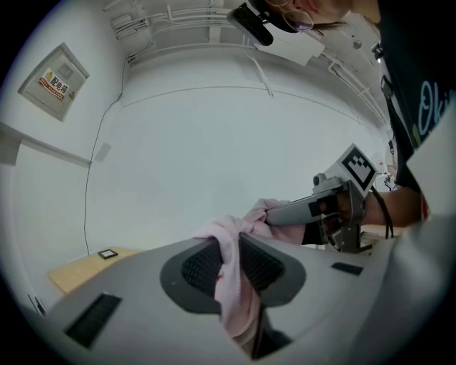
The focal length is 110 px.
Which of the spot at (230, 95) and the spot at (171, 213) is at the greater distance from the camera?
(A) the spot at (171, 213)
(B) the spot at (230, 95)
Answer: B
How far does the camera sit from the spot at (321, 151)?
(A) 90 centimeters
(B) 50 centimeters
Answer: A
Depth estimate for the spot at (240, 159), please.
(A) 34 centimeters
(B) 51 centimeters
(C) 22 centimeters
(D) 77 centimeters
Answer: D
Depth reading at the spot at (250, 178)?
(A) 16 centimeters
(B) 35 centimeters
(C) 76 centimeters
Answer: C
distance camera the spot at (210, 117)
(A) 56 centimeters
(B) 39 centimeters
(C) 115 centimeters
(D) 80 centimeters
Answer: D
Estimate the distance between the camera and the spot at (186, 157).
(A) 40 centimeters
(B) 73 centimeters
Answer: B
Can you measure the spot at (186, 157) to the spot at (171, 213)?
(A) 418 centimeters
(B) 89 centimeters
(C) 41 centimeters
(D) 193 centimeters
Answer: C
